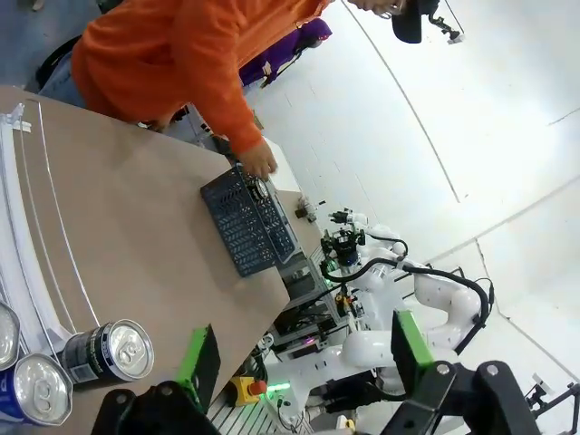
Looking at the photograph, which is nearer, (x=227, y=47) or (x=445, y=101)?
(x=227, y=47)

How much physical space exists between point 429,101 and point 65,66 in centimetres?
447.1

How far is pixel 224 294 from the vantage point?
0.758 metres

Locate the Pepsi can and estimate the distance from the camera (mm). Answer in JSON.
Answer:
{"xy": [108, 352], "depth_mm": 226}

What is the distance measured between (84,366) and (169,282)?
35.2cm

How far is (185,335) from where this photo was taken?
0.552 meters

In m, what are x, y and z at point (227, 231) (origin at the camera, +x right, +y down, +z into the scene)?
(-0.171, 0.024, 0.876)

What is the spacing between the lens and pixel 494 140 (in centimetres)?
375.9

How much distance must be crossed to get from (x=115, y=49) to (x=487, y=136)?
4504mm

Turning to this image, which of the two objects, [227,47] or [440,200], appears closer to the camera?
[227,47]

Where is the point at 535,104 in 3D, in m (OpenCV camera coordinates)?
(3.290, -1.589, 3.360)

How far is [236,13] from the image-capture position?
1.814 feet

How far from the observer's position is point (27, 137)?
36.1 centimetres

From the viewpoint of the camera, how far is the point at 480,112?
378.2 centimetres

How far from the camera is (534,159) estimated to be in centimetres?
352.4

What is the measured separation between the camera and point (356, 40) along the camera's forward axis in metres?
4.375

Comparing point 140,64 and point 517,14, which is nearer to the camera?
point 140,64

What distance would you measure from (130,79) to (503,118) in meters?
4.554
